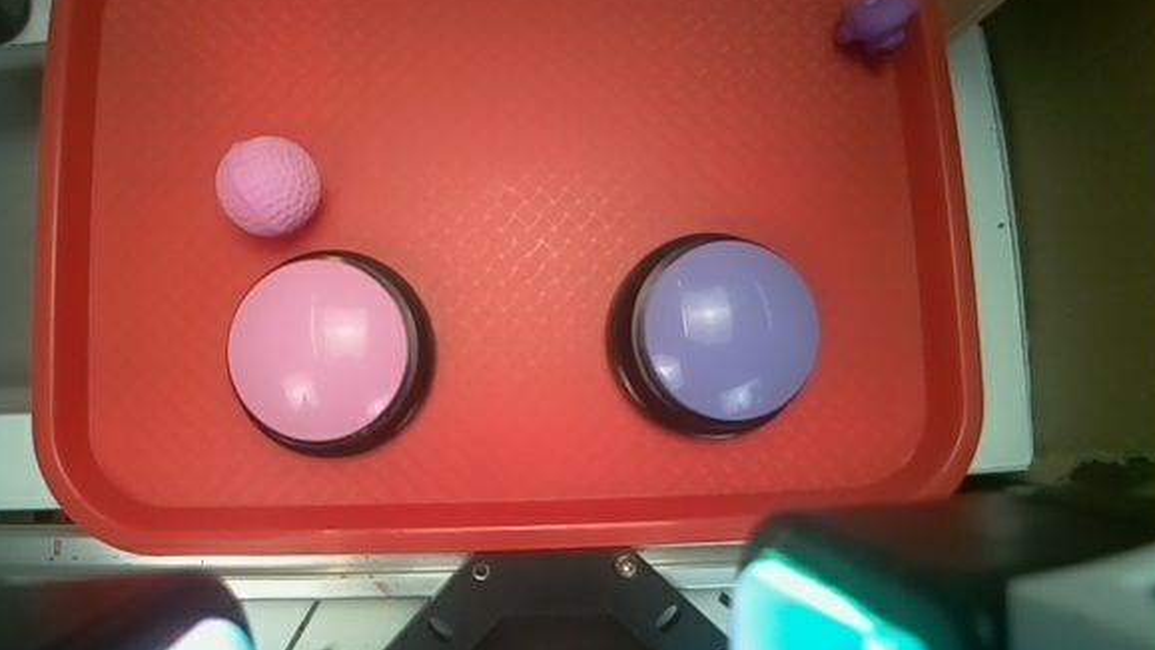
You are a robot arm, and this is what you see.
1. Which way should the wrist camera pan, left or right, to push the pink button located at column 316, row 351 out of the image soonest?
right
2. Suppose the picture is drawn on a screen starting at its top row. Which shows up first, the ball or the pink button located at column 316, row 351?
the ball
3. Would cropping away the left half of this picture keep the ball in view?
no
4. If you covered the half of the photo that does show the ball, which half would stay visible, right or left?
right
